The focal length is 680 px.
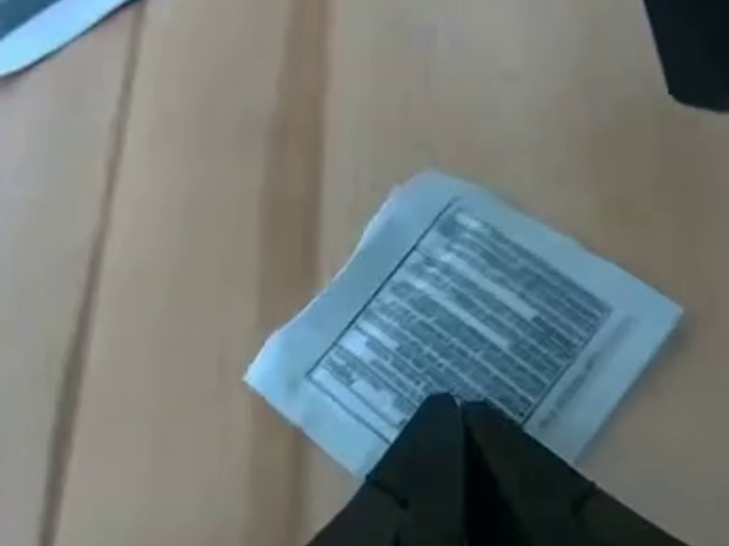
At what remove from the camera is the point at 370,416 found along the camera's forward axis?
0.372 ft

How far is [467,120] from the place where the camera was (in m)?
0.136

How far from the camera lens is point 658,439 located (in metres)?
0.105

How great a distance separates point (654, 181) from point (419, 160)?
0.044 metres

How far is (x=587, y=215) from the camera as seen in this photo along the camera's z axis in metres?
0.123

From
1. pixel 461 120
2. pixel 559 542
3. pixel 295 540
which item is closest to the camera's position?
pixel 559 542

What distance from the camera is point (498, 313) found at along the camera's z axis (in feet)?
0.386

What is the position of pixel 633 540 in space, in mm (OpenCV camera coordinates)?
(25, 25, 61)

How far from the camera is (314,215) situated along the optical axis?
0.132m

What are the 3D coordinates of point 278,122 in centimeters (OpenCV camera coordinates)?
(-1.7, -3.1, 14.3)

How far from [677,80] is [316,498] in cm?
8.3

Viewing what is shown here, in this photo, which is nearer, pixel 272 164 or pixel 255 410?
pixel 255 410

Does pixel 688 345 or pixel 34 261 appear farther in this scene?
pixel 34 261

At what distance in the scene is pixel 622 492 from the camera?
0.102m

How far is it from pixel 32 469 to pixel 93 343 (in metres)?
0.024

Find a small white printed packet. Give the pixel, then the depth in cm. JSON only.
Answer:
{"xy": [463, 316], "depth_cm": 11.9}

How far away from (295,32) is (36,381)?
8.9cm

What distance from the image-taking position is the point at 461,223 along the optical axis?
12.6cm
